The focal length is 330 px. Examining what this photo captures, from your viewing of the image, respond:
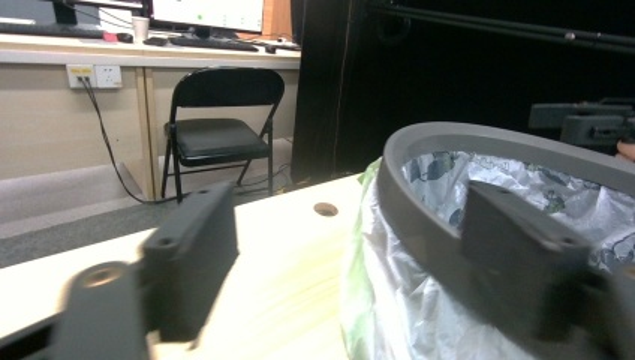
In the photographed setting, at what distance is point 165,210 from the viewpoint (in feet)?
5.338

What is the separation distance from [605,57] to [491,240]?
124.0 centimetres

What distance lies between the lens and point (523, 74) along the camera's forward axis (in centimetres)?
113.1

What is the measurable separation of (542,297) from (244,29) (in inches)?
80.75

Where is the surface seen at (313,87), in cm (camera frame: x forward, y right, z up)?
(160.1, -2.3, 45.4)

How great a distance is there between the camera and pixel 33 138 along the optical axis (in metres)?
1.227

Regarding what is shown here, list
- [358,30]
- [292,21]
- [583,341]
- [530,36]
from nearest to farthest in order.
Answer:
[583,341] < [530,36] < [358,30] < [292,21]

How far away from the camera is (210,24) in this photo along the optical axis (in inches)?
68.01

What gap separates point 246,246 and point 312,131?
1.259m

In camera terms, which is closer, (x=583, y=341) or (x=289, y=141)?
(x=583, y=341)

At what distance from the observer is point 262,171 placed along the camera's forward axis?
6.779 ft

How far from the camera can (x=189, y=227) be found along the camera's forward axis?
2.84 inches

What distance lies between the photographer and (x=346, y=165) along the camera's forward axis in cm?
191.5

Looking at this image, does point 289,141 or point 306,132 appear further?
point 289,141

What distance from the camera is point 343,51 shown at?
1581 mm

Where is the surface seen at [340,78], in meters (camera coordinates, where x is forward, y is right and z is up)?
(1.647, 0.113, 0.513)

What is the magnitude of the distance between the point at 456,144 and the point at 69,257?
0.508 m
